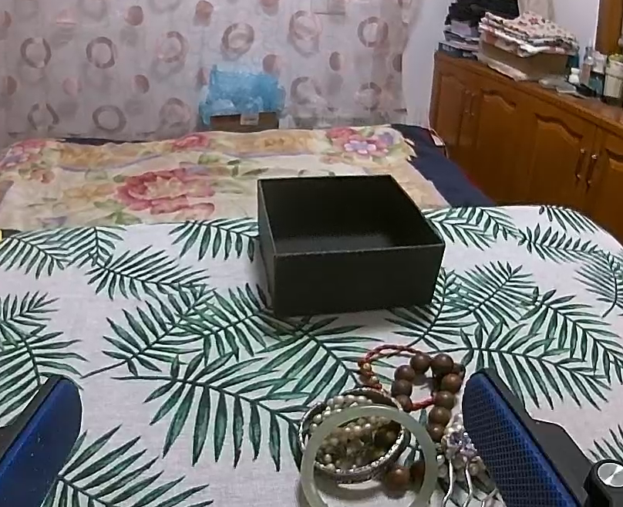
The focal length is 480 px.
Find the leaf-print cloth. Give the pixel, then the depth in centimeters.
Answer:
[135,335], 32.2 centimeters

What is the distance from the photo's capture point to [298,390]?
0.960ft

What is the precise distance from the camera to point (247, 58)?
2.06 m

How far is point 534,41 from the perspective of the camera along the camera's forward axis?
60.94 inches

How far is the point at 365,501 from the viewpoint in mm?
228

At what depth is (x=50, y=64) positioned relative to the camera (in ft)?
5.90

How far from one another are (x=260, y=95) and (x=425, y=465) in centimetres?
204.6

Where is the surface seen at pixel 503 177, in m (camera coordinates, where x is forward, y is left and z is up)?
(1.861, -0.807, 0.310)

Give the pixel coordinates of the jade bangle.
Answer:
(366, 471)

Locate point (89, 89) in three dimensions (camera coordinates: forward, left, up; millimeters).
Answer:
(1914, 1011, 752)

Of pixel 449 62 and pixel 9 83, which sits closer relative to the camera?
pixel 9 83

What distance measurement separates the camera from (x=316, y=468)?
236 millimetres

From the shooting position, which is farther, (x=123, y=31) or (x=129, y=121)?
(x=129, y=121)

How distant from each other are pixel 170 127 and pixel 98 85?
1.323 feet

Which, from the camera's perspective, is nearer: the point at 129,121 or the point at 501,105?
the point at 501,105

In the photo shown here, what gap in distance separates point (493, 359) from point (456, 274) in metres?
0.11

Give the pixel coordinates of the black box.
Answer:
[345,249]

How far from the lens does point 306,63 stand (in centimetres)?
211.8

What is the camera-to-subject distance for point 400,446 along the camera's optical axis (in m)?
0.24

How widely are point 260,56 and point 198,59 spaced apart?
291mm
